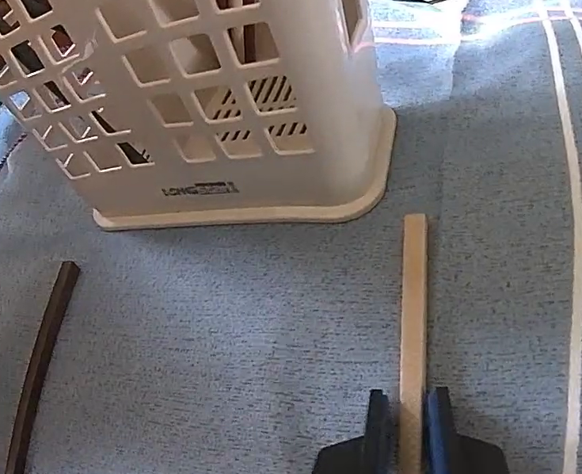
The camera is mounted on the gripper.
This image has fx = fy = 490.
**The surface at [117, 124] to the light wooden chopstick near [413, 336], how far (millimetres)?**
Taking depth into account, the surface at [117, 124] and the light wooden chopstick near [413, 336] are 118 millimeters apart.

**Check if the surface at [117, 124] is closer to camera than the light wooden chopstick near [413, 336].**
No.

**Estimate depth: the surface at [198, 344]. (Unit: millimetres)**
The surface at [198, 344] is at a depth of 154 millimeters.

